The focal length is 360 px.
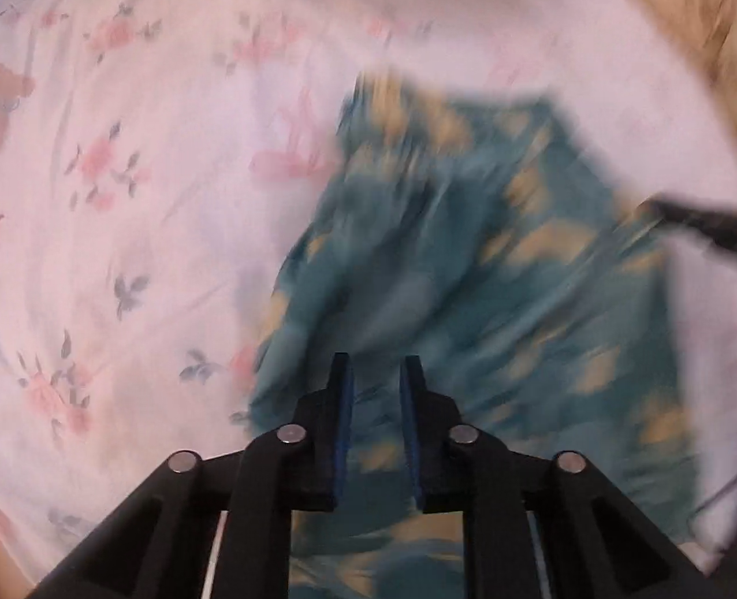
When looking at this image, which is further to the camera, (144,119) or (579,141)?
(579,141)

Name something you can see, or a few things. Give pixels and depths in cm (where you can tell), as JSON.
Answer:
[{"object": "pants", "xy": [464, 274], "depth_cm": 15.3}, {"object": "beige blanket", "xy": [706, 21]}, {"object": "white floral bedsheet", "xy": [101, 205], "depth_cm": 13.6}]

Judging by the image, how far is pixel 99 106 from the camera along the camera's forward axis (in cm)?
13.7

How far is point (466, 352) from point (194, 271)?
0.126m

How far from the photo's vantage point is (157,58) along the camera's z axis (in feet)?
0.485

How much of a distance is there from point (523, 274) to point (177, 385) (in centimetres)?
16.5

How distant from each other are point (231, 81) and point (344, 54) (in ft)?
0.232

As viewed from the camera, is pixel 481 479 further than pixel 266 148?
No

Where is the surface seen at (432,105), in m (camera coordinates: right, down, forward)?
(0.037, -0.112, 0.182)

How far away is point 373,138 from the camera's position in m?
0.165

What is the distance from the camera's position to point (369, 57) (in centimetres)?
18.3

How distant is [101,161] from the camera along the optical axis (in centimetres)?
13.7

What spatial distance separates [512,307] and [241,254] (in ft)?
0.409

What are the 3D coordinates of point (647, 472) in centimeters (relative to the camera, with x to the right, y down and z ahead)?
(17.3, 11.3, 15.1)

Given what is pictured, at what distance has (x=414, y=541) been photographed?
0.137 meters

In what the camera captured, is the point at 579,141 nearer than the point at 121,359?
No

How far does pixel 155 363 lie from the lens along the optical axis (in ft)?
0.444

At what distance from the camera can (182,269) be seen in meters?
0.144
